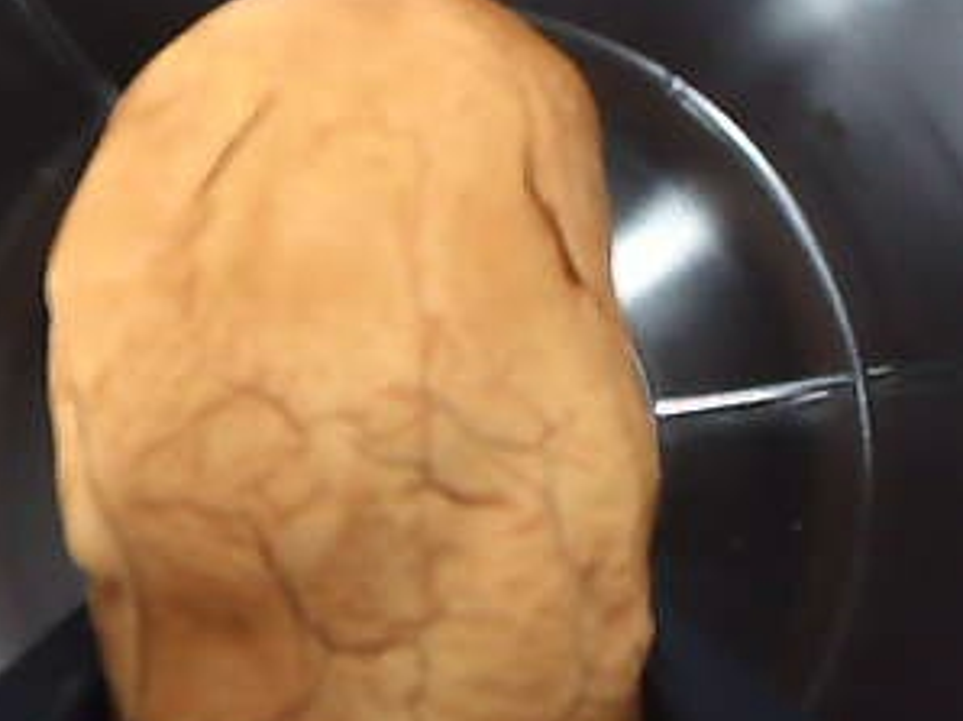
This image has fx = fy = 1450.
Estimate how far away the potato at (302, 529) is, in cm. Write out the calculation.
Physical size: about 4.0 cm
Edge pixels: (76, 560), (656, 483)
Size in pixels = sqrt((656 - 76)^2 + (560 - 483)^2) = 585 px
Distance = focal length * physical size / size in pixels = 1450 * 4.0 / 585 = 9.9 cm
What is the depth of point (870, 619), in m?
0.178
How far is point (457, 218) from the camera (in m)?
0.100
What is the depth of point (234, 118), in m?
0.105
